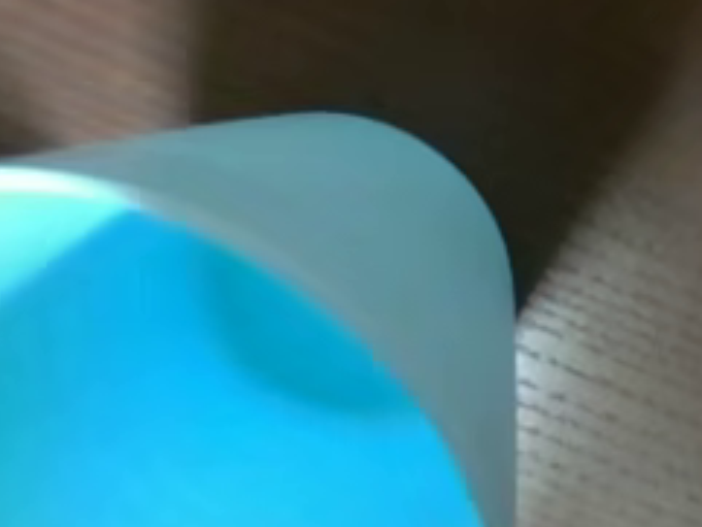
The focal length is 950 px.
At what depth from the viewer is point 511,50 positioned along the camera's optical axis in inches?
5.80

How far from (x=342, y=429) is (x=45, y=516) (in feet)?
0.177

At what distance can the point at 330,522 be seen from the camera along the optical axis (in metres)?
0.149

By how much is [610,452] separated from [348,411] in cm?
4.7

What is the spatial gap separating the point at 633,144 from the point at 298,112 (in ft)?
0.177

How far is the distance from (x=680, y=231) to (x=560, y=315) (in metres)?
0.025

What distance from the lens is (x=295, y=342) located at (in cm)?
17.0

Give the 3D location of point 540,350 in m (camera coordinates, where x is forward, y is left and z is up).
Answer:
(0.161, -0.033, -0.015)

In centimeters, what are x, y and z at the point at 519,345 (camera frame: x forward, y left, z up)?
(16.2, -2.9, -1.4)

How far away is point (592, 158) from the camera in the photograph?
14.9cm

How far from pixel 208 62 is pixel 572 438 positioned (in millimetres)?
88

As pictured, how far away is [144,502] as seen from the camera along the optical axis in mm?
141

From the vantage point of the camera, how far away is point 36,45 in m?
0.169

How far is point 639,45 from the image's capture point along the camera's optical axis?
0.142 metres

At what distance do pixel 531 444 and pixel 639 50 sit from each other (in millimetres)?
71

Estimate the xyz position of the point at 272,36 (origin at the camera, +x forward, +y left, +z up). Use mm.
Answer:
(157, 11, 35)

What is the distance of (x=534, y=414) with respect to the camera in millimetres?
166

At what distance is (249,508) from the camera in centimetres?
14.9
